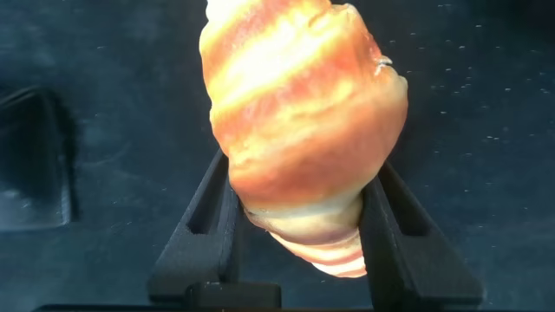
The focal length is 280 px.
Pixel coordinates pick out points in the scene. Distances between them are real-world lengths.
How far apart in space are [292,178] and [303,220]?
0.058ft

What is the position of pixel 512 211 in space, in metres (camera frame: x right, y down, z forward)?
(0.133, 0.029, 0.156)

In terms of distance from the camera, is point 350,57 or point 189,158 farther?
point 189,158

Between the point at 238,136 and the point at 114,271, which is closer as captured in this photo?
the point at 238,136

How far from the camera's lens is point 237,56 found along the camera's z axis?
0.079 meters

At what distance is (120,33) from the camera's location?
0.338 feet

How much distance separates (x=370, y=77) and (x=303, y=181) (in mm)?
34

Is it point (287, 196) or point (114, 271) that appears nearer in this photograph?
point (287, 196)

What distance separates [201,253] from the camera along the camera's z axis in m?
0.071

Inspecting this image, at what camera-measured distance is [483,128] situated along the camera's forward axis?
0.130 m

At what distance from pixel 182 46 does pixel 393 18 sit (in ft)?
0.262

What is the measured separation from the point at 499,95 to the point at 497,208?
69mm

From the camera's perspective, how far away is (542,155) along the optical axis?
13.8 centimetres

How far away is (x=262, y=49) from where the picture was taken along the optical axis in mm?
77

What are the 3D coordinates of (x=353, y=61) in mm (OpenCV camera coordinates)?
(21, -26, 74)

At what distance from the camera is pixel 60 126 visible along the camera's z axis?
4.74 inches

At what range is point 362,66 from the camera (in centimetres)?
7.6

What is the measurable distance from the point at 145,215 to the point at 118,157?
35 millimetres

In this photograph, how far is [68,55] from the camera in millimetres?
106

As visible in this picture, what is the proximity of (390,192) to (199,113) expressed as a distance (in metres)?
0.081

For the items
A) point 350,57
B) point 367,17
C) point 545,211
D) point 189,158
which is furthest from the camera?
point 545,211

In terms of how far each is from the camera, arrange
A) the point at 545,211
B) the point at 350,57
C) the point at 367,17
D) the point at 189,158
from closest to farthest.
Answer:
the point at 350,57, the point at 367,17, the point at 189,158, the point at 545,211

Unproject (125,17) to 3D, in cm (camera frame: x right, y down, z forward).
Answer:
(-5.4, -5.1, 10.0)
